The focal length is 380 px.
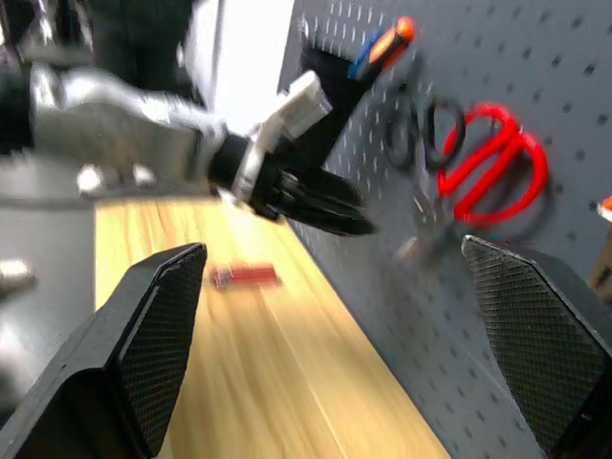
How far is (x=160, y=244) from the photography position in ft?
1.695

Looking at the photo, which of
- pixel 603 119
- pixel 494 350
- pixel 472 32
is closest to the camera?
pixel 494 350

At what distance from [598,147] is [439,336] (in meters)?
0.206

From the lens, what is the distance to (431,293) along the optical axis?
0.359m

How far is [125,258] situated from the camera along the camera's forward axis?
1.575ft

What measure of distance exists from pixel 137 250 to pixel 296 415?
0.299m

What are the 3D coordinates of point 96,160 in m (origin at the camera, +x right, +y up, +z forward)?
(-0.146, 0.048, 0.267)

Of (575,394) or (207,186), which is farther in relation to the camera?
(207,186)

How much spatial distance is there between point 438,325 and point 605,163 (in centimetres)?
19.4

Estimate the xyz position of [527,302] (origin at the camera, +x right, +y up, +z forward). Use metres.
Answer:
(0.047, -0.016, 0.077)

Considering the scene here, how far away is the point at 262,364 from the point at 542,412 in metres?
0.347

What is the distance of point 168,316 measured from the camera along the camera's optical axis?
0.075 m

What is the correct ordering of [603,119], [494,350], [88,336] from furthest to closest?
[603,119], [494,350], [88,336]

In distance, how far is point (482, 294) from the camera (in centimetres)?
9.8

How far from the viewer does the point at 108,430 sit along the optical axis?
6.1cm

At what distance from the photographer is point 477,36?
0.295 metres

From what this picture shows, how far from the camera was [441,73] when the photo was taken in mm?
330

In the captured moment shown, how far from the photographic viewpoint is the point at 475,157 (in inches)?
10.75

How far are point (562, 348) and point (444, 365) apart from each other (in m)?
0.321

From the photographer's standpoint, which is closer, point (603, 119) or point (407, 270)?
point (603, 119)

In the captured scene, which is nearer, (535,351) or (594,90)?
(535,351)

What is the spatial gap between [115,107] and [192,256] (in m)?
0.210

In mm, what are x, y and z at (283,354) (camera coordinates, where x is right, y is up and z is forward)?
(-19, -138, 408)
